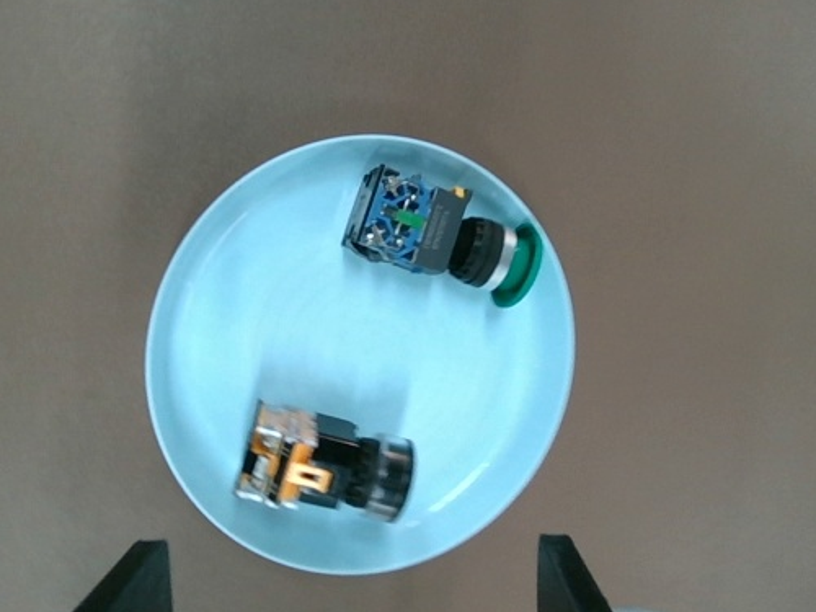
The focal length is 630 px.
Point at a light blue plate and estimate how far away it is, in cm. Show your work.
Location: (270, 314)
Opposite edges: (359, 136), (359, 573)
Size in the image = 573 - 136 = 437 px
Real size ≈ 18.4 cm
Distance = focal length · real size / size in the image = 630 · 18.4 / 437 = 26.5 cm
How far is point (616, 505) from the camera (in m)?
0.333
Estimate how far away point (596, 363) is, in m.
0.320
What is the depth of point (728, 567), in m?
0.364
